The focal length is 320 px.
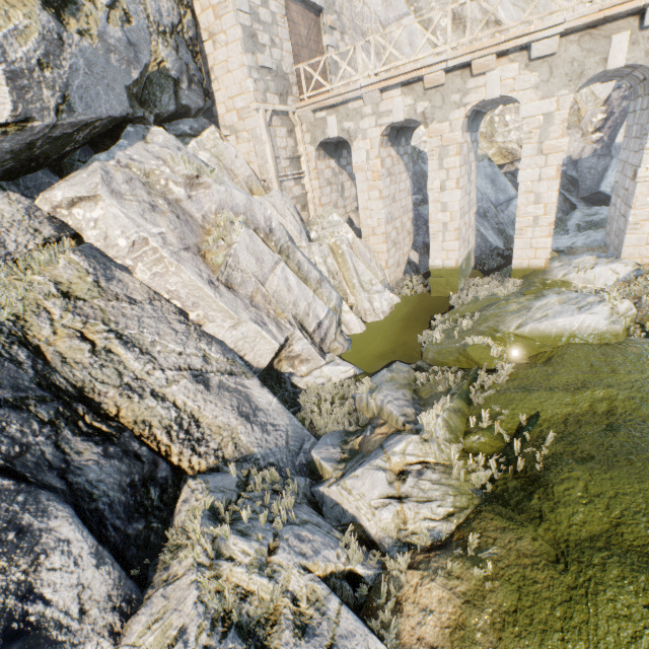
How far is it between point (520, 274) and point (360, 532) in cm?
1078

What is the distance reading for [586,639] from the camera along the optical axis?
3.61 metres

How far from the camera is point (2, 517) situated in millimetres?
3660

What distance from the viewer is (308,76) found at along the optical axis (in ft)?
47.8

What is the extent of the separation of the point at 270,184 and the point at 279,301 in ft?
20.2

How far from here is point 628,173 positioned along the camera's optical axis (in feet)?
34.8

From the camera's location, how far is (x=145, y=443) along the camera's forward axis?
18.4 ft

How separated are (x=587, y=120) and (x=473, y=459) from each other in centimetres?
2633

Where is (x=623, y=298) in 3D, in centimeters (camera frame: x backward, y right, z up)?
(-791, 728, 63)

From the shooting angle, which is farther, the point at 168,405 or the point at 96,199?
the point at 96,199

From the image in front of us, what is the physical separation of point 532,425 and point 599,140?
22957 mm

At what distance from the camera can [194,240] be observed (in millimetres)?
8453

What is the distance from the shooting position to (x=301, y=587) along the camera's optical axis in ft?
14.1

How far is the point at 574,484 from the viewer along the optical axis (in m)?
4.88

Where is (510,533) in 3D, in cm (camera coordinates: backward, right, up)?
(-471, 270, -304)

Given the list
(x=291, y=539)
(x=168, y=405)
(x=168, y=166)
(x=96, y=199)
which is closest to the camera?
(x=291, y=539)

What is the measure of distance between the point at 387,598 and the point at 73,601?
398 cm

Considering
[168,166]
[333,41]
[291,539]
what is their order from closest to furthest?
[291,539]
[168,166]
[333,41]

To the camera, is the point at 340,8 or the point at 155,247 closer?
the point at 155,247

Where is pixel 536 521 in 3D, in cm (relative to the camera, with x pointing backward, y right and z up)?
(-469, 307, -285)

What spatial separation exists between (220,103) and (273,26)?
3.41 m

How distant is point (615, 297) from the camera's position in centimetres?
799

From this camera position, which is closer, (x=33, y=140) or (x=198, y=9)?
(x=33, y=140)
